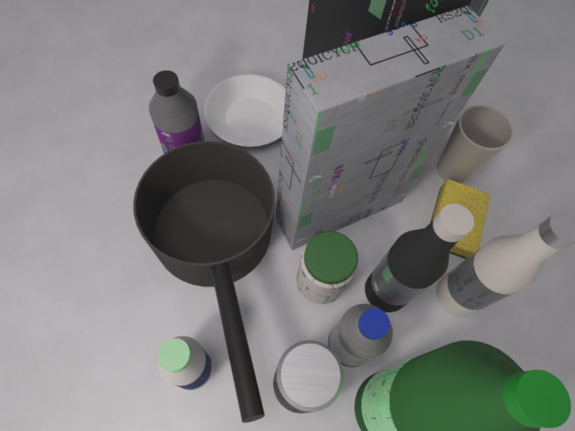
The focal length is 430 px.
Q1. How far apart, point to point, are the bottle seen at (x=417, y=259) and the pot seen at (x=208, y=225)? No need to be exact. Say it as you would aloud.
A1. thirty centimetres

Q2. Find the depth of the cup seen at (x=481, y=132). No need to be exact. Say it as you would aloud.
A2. sixty-two centimetres

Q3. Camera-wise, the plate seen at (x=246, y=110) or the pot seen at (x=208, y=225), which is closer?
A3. the pot

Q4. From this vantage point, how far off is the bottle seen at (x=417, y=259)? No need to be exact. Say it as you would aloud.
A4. forty-three centimetres

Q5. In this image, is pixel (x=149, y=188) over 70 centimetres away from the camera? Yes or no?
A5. no

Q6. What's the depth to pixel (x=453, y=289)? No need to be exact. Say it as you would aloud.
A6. fifty-three centimetres

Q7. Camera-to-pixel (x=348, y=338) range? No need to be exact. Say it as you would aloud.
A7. forty-five centimetres

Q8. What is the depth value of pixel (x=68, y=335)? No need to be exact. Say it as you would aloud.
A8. fifty-three centimetres

